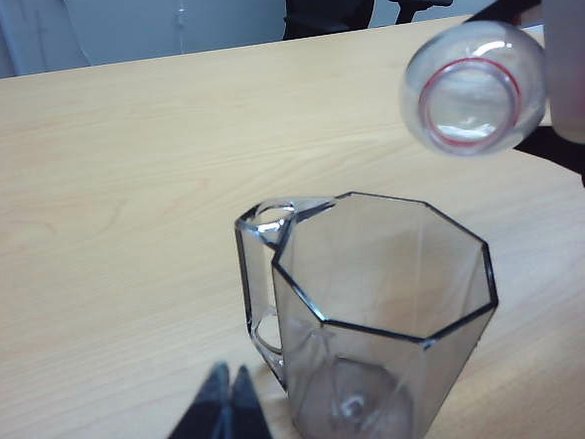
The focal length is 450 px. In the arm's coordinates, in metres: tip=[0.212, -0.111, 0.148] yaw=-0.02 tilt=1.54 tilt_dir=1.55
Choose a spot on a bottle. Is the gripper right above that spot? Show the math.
Bottle: at (473, 86)
Spot straight below the gripper: below the image
Error right in the image ≈ 0.079 m
Error up in the image ≈ 0.097 m
Image right, in the arm's axes = (cos(yaw), sin(yaw)) = (cos(-0.02), sin(-0.02)) = (1.000, -0.020)
Image up, in the arm's axes = (-sin(yaw), cos(yaw)) = (0.020, 1.000)
Move = error right * image right + error up * image up = 0.079 * (1.000, -0.020) + 0.097 * (0.020, 1.000) = (0.081, 0.095) m
Goal = tip + move = (0.212, -0.111) + (0.081, 0.095) = (0.293, -0.016) m
Length of the move = sqrt(0.081^2 + 0.095^2) = 0.125 m
Lined up (within 0.02 m)? 0.125 >= 0.02, so no
